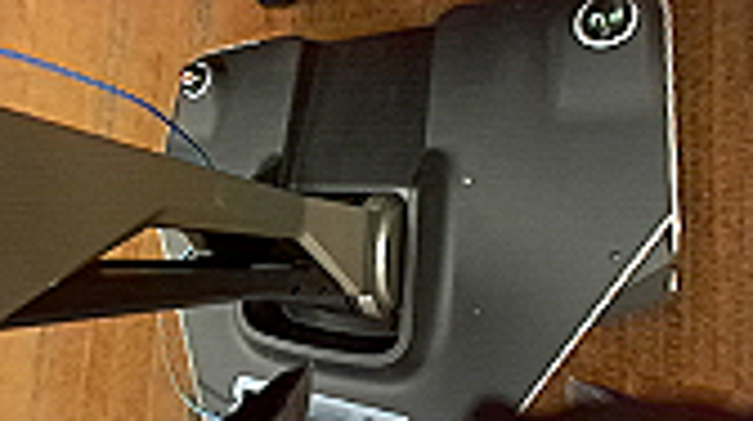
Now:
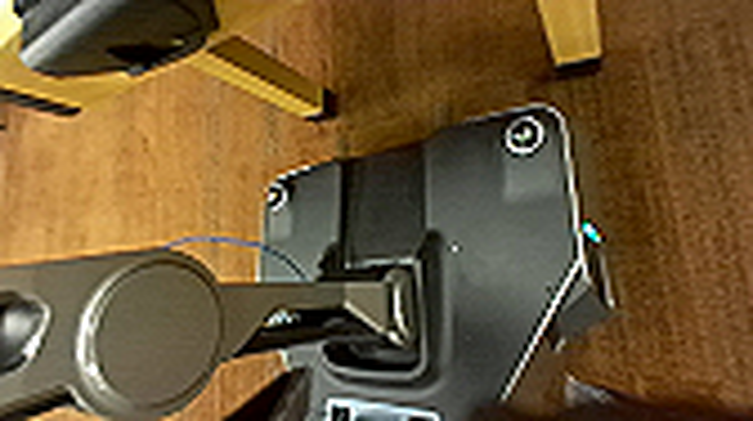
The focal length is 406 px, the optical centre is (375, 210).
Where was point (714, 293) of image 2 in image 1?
[747, 285]
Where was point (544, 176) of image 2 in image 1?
[629, 85]
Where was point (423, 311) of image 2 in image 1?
[412, 267]
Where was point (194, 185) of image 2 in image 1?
[84, 70]
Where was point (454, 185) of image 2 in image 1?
[479, 88]
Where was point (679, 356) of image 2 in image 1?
[687, 354]
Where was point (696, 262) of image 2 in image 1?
[733, 245]
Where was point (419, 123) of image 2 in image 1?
[406, 26]
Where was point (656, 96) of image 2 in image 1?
[725, 31]
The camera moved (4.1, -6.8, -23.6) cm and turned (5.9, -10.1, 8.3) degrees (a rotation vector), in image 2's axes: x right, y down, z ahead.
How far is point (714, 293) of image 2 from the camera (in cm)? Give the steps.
Match in image 1: (747, 285)
Lens distortion: small
Corrected for the turn = (747, 285) rotated by (-5.9, 10.1, -8.3) degrees = (929, 276)
Disparity in x = 929 - 714 = 215 px
Pixels from centre = 929 - 375 = 554 px
Depth = (focal length · move right - pixels from centre · move ahead) / disparity = (406 · 4.1 - 554 · (-23.6)) / 215 = (1664.6 - (-13074.4)) / 215 = 14739 / 215 = 68.6 cm
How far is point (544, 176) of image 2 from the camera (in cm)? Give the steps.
Match in image 1: (629, 85)
Lens distortion: small
Corrected for the turn = (629, 85) rotated by (-5.9, 10.1, -8.3) degrees = (710, 72)
Disparity in x = 710 - 544 = 166 px
Pixels from centre = 710 - 375 = 335 px
Depth = (focal length · move right - pixels from centre · move ahead) / disparity = (406 · 4.1 - 335 · (-23.6)) / 166 = (1664.6 - (-7906)) / 166 = 9570.6 / 166 = 57.7 cm
